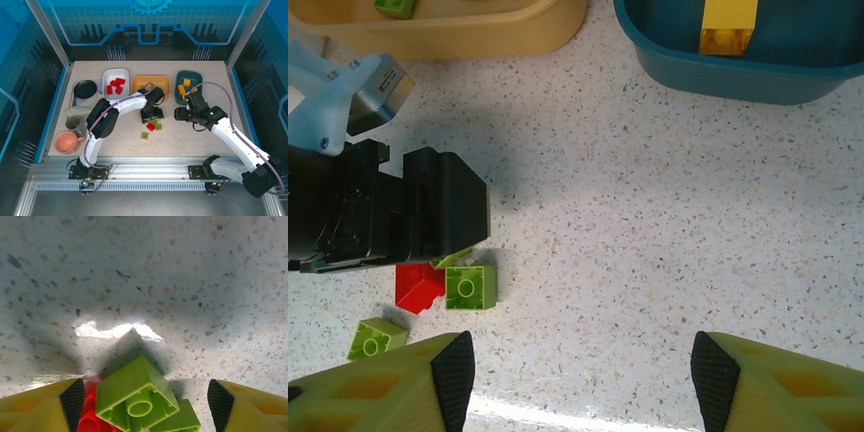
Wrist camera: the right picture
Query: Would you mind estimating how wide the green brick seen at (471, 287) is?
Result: 3.7 centimetres
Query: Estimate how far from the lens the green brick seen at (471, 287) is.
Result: 25.8 centimetres
